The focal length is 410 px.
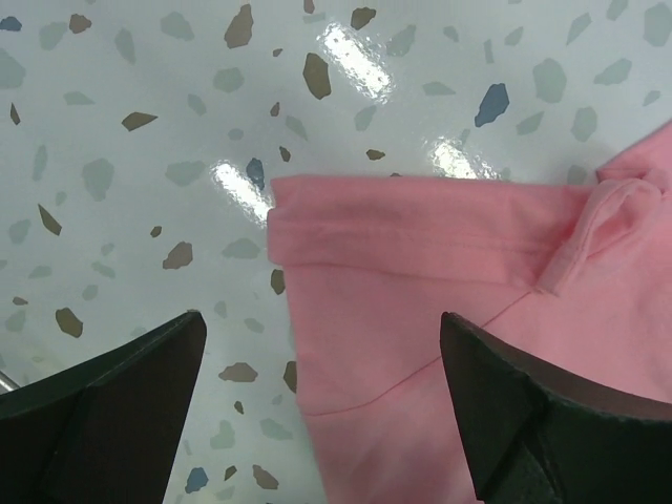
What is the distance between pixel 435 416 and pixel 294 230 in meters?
0.13

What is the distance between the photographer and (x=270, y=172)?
0.682 feet

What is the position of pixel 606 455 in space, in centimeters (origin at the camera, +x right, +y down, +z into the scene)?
(3.8, 2.9, 5.8)

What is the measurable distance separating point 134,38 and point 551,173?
0.703 ft

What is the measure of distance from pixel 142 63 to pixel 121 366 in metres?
0.17

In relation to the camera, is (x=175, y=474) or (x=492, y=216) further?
(x=175, y=474)

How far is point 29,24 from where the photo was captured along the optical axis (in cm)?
19.9

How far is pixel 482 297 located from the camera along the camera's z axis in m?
0.21

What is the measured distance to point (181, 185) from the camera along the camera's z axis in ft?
0.70

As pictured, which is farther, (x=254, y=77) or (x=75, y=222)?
(x=75, y=222)

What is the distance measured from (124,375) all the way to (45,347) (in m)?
0.19

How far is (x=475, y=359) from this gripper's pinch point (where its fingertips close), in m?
0.06

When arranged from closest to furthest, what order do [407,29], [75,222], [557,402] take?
[557,402] < [407,29] < [75,222]

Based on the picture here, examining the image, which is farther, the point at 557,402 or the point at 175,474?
the point at 175,474

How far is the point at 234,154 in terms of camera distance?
20.7cm

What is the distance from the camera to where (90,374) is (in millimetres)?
89

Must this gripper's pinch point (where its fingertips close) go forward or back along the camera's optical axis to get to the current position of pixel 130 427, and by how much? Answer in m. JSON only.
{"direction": "back", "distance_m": 0.052}

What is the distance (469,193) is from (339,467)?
176mm

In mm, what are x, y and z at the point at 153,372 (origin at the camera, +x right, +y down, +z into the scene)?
(-50, 31, 108)

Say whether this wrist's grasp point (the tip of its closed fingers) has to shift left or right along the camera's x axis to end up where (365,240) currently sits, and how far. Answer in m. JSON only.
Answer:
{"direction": "right", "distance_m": 0.020}

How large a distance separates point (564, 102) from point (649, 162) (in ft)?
0.17

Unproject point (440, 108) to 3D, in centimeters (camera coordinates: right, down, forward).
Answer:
(4.7, -7.0, 19.6)

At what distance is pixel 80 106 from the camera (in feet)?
0.68

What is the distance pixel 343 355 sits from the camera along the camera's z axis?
0.23m

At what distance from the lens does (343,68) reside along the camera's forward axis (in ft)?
0.64

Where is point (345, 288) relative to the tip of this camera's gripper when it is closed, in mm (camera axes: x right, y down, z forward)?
(10, -7, 71)

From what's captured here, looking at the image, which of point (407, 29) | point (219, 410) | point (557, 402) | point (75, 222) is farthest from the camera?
point (219, 410)
